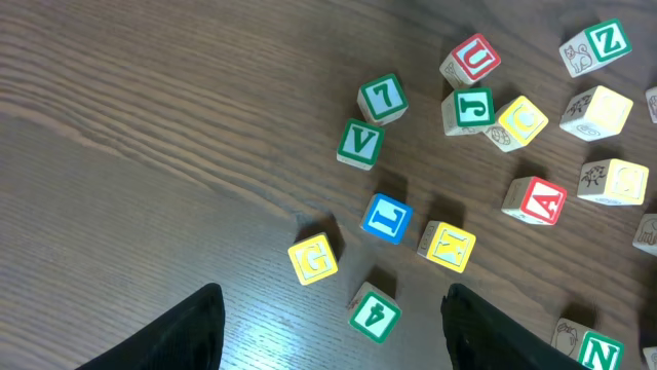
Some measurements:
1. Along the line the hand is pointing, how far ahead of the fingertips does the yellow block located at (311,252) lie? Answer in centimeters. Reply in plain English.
The forward distance from the fingertips along the gripper's pointing direction to the yellow block located at (311,252) is 13.2 cm.
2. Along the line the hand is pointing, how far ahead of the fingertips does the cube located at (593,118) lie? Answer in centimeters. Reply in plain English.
The forward distance from the fingertips along the gripper's pointing direction to the cube located at (593,118) is 18.3 cm.
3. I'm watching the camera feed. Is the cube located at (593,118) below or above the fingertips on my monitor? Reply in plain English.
In the image, the cube located at (593,118) is above the fingertips.
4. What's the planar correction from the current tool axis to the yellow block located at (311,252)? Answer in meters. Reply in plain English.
Aligning the claw with the yellow block located at (311,252) in gripper coordinates takes 0.014 m left and 0.083 m down.
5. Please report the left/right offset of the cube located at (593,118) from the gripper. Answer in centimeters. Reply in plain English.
Compared with the fingertips, the cube located at (593,118) sits off to the side by 20.5 cm right.
